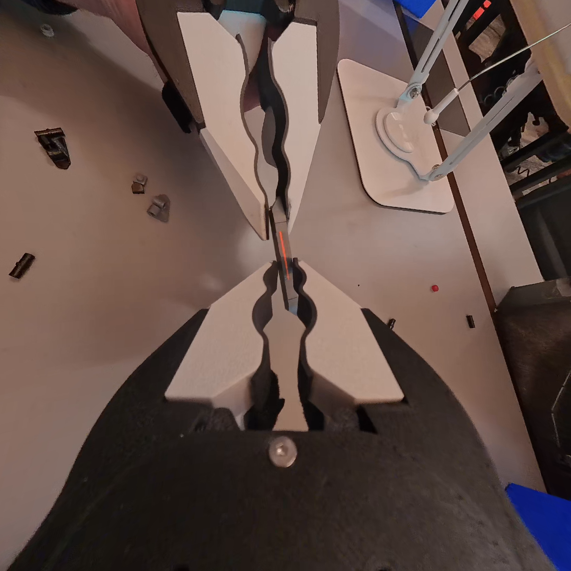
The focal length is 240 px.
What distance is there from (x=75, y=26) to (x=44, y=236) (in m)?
0.191

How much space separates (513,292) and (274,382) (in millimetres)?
372

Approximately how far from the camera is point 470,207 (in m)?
0.374

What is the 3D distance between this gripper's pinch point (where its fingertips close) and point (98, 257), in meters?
0.133

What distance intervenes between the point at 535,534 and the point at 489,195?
1.429 feet

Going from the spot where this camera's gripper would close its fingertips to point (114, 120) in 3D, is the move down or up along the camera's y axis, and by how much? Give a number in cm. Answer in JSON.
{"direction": "up", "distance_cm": 11.9}

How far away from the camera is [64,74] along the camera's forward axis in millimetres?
189

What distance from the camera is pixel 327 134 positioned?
0.948ft

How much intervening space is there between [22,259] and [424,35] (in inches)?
27.73

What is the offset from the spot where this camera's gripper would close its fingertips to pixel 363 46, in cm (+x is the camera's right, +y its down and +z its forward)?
(12.0, -35.1, 21.5)

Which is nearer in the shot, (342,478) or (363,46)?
(342,478)

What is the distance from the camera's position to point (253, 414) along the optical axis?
18.1 cm

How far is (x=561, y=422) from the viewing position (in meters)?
0.272

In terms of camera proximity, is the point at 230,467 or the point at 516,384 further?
the point at 516,384

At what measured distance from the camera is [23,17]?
18.7cm

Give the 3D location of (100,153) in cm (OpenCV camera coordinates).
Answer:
(-14.3, -10.2, 18.5)

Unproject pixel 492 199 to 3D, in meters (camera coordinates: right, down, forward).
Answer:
(0.349, -0.145, 0.405)

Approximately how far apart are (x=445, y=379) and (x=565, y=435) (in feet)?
0.499

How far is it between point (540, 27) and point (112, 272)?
349 mm

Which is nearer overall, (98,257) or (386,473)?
(386,473)

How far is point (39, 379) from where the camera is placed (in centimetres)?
14.1

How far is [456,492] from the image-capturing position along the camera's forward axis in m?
0.044

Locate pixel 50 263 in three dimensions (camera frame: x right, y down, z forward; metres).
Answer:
(-0.154, -0.015, 0.157)

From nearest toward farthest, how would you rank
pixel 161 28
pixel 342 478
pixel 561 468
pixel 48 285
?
1. pixel 342 478
2. pixel 161 28
3. pixel 48 285
4. pixel 561 468

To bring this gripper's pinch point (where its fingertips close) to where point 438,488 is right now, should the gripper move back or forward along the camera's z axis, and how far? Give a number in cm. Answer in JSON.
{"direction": "back", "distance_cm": 10.8}

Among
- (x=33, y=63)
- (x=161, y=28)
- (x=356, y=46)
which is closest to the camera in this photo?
(x=161, y=28)

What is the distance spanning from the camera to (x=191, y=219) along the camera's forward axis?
201 millimetres
